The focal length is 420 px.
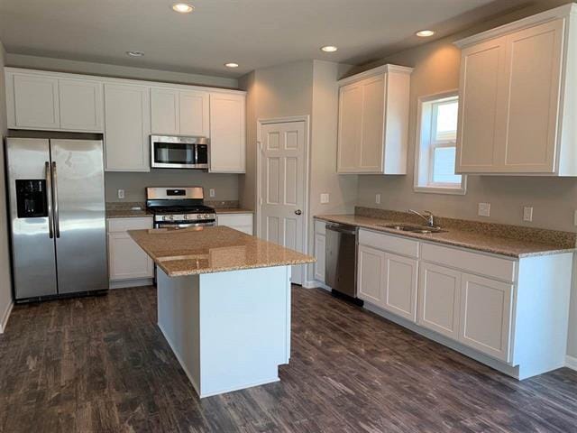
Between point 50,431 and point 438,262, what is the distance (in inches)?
113

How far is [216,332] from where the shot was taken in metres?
2.63

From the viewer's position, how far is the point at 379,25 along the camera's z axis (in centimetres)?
376

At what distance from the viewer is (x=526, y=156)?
9.86ft

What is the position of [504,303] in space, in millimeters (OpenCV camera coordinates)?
(1492, 601, 2875)

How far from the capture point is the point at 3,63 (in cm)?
448

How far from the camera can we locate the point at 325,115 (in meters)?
5.05

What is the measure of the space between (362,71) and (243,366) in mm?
3755

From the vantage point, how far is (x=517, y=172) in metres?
3.07

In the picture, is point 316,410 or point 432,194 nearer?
point 316,410

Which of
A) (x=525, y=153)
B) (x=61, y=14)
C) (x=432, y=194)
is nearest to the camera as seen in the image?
(x=525, y=153)

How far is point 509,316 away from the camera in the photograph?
284cm

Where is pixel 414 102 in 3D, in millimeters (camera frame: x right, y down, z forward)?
(1329, -1205, 4395)

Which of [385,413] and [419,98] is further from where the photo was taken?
[419,98]

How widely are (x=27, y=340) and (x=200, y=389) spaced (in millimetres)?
1872

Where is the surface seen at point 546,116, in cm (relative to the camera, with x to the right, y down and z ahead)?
(177, -68, 286)

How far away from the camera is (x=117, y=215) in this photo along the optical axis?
199 inches

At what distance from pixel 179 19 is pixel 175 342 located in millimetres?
2751

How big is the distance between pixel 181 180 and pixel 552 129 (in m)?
4.50

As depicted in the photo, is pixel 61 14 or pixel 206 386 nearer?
pixel 206 386

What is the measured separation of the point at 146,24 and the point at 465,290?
357 cm

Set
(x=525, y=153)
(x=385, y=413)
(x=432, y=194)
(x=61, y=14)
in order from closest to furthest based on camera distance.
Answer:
(x=385, y=413) → (x=525, y=153) → (x=61, y=14) → (x=432, y=194)

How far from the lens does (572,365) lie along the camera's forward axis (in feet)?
10.1
